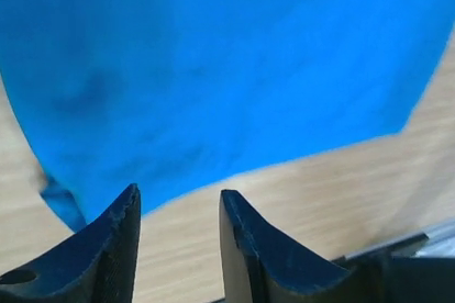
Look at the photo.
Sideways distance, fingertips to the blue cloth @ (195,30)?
Around 0.2in to the right.

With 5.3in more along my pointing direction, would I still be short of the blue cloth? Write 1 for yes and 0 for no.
0

